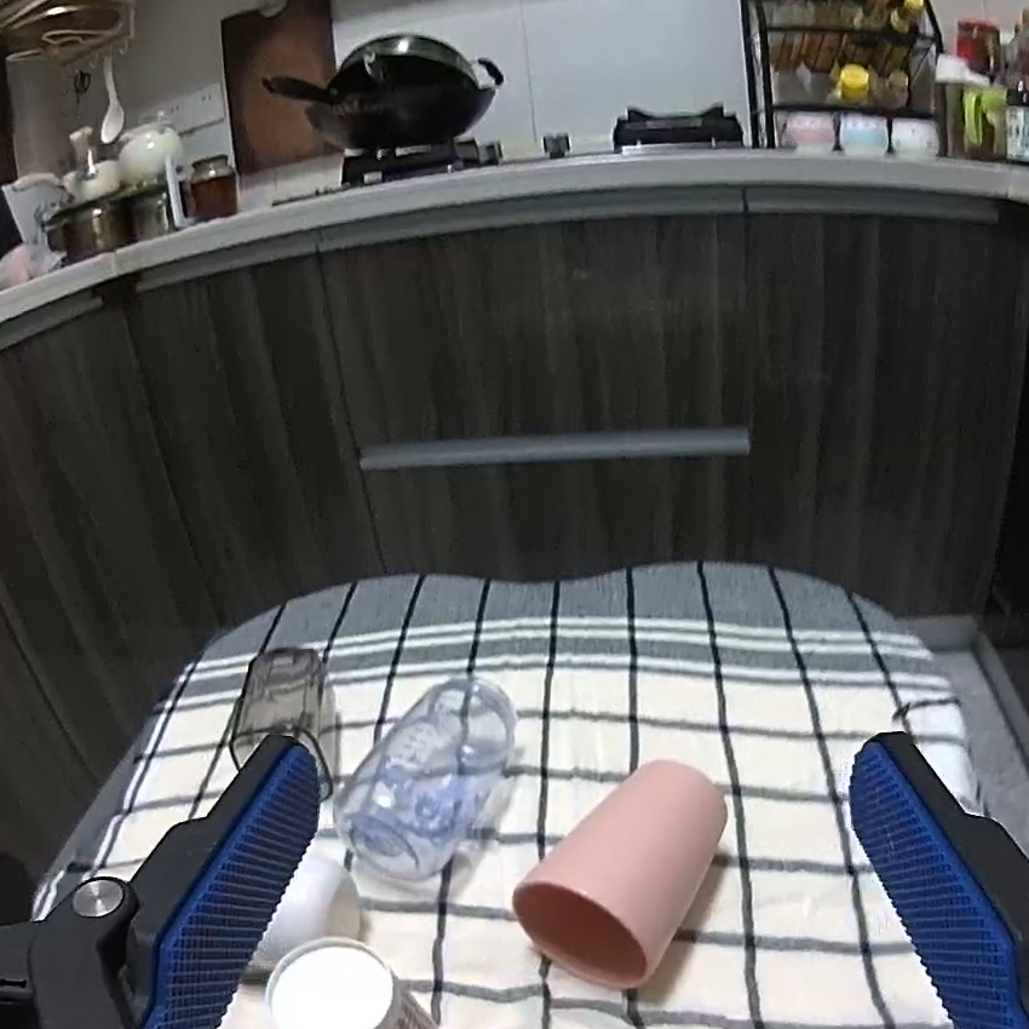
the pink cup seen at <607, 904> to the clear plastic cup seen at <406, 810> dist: 13 centimetres
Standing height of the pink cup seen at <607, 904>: 7 centimetres
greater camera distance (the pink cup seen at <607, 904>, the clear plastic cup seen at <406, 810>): the clear plastic cup
